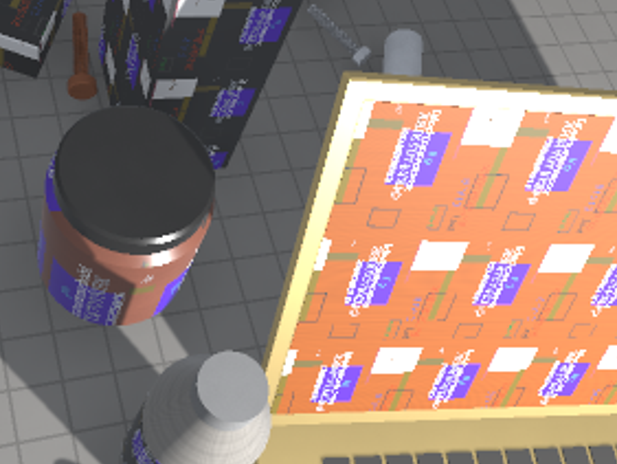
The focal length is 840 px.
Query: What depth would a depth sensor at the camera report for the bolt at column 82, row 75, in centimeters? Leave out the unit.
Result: 52.3
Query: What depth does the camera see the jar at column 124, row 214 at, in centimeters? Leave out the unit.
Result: 39.2
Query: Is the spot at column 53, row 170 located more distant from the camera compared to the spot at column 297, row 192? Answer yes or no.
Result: No
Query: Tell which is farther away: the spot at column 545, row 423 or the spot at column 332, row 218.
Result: spot at column 545, row 423
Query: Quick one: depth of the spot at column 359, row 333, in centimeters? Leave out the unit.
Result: 43.7
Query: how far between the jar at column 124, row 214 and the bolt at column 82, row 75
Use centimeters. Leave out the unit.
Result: 16.9
